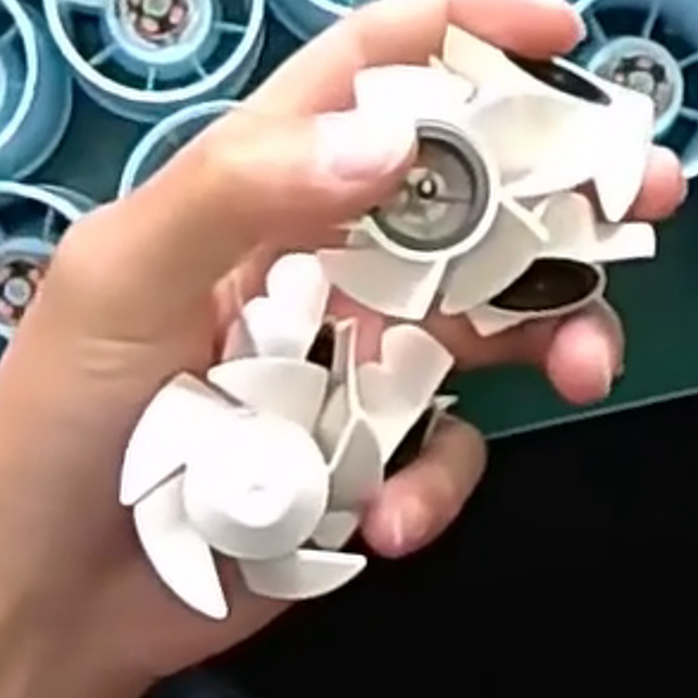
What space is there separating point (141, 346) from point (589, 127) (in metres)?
0.09

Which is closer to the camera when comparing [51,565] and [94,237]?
[94,237]

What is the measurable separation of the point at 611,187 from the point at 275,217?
0.236 feet

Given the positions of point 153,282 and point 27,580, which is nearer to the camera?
point 153,282

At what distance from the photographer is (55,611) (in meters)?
0.27

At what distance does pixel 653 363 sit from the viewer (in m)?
0.39

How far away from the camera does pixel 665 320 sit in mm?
391

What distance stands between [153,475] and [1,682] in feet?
0.22

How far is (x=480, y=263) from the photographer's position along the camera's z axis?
0.820ft

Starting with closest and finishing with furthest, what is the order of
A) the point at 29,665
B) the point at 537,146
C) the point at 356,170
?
the point at 356,170
the point at 537,146
the point at 29,665

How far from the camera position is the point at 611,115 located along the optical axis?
0.26 m

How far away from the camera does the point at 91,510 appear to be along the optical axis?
257 mm

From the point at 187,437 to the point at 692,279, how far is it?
195 millimetres

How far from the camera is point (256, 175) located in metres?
0.22

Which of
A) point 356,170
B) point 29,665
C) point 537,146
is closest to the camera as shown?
point 356,170

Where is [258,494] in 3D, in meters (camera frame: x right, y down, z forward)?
(-0.015, 0.024, 0.238)

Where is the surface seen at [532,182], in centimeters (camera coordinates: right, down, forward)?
(3.3, -3.0, 25.2)

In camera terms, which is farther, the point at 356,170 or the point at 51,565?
the point at 51,565

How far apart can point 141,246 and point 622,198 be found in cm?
9.2

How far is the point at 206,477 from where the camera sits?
239mm

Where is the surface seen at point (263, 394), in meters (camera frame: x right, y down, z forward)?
(-0.015, 0.008, 0.243)

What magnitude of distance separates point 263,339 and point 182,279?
2.1cm

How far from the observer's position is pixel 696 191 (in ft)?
1.26
